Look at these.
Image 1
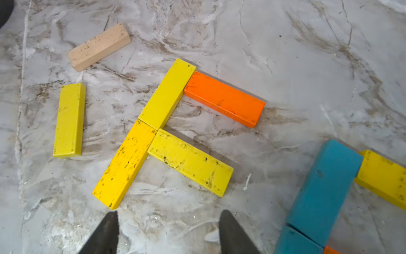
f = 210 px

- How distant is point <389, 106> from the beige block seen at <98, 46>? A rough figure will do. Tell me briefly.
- About 36 cm, straight-line.
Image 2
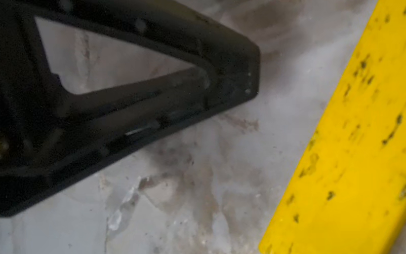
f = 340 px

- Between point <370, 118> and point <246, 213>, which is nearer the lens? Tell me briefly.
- The closer one is point <370, 118>.
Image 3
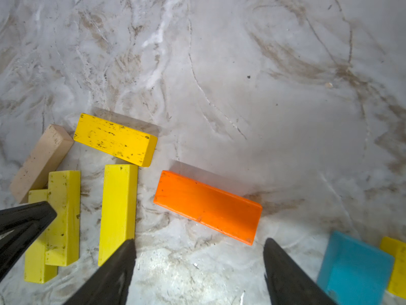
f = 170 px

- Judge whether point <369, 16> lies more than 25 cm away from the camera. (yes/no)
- No.
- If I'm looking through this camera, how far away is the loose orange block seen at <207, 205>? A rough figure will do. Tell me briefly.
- Maybe 14 cm.
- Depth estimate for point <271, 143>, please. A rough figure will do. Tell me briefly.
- 15 cm, roughly.
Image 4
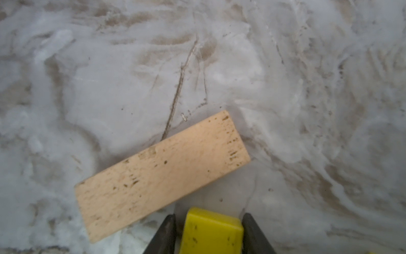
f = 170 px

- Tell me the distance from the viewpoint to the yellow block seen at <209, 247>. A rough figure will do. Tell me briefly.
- It's roughly 8 cm from the lens.
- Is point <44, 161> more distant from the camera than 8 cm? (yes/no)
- Yes.
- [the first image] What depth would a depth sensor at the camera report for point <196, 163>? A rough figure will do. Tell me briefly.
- The depth is 22 cm.
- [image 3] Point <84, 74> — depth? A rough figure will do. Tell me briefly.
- It's 21 cm away.
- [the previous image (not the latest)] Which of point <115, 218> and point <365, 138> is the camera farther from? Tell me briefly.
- Point <115, 218> is more distant.
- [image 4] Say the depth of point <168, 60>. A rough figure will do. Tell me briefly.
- I'd estimate 11 cm.
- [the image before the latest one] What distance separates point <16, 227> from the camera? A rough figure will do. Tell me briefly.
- Approximately 14 cm.
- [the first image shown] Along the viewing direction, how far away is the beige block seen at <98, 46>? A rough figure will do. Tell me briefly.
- That's 26 cm.
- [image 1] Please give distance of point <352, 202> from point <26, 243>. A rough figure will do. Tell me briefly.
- The distance is about 34 cm.
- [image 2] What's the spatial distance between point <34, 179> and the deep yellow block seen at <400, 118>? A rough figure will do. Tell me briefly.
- Estimated: 9 cm.
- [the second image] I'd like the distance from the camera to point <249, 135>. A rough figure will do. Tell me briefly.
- That's 12 cm.
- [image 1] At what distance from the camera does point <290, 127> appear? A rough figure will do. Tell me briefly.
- It's 25 cm away.
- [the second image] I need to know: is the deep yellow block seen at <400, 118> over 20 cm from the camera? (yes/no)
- No.
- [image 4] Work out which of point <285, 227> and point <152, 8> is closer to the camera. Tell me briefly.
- Point <285, 227> is nearer the lens.
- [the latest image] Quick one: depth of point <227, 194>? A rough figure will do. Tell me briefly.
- Looks like 10 cm.
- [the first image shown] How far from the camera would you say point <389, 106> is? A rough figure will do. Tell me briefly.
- 26 cm from the camera.
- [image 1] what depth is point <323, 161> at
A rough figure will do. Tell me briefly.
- Its depth is about 23 cm.
